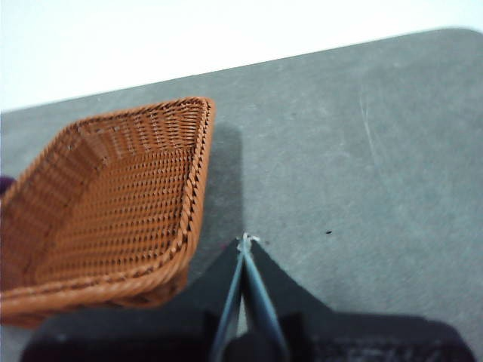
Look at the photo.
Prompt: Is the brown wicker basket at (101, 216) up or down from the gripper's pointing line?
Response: Down

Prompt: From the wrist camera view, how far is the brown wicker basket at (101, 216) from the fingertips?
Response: Roughly 25.5 cm

